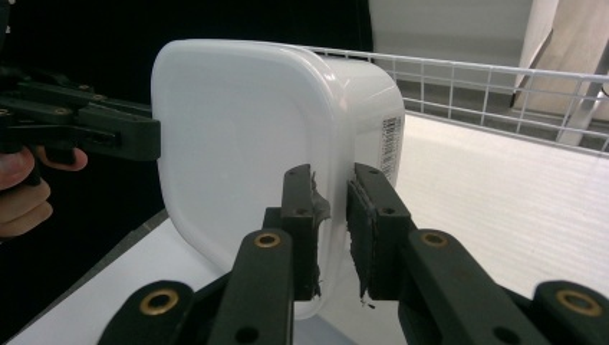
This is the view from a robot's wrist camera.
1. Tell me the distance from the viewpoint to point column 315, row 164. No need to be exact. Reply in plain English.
Roughly 12 centimeters.
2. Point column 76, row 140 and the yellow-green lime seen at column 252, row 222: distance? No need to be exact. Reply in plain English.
The camera can't see the yellow-green lime from here.
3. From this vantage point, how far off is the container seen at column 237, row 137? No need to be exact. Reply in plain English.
It's about 16 centimeters away.
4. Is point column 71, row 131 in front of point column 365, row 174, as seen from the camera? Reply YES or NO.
NO
